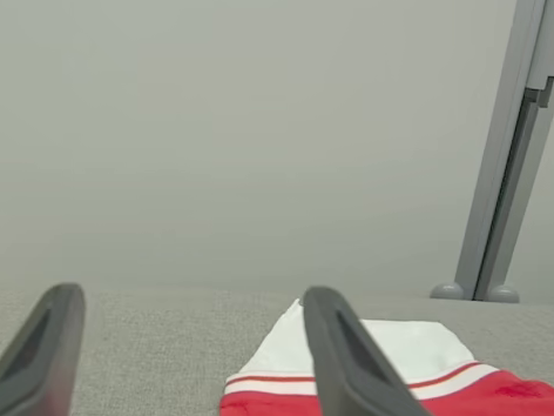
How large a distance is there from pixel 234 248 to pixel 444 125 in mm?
300

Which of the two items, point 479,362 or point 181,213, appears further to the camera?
point 181,213

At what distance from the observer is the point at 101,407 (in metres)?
0.309

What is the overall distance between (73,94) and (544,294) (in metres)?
0.667

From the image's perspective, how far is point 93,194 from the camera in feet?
2.443

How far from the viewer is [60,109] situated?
70.7 cm

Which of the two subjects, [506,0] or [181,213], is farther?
[181,213]

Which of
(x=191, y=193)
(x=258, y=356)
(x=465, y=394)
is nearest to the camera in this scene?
(x=465, y=394)

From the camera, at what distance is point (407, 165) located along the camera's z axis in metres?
0.738

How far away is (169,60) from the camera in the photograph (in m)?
0.690

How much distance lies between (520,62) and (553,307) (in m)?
0.336

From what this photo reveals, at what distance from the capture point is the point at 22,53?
0.683m

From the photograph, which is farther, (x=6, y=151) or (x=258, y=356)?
(x=6, y=151)

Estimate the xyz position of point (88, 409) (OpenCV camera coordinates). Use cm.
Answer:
(-10.6, 11.3, 30.6)

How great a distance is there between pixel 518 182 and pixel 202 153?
0.392 metres

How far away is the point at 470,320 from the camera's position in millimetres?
441

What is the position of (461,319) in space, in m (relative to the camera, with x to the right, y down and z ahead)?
(0.138, 0.084, 0.444)

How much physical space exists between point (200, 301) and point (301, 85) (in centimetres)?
34.7

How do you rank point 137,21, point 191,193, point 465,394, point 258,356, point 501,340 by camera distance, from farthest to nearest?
point 191,193 > point 137,21 > point 501,340 > point 258,356 > point 465,394

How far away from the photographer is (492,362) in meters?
0.381

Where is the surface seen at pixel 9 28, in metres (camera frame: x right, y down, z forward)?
(-0.318, -0.214, 0.674)

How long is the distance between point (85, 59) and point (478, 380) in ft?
1.856

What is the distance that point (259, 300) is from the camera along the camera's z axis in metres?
0.457
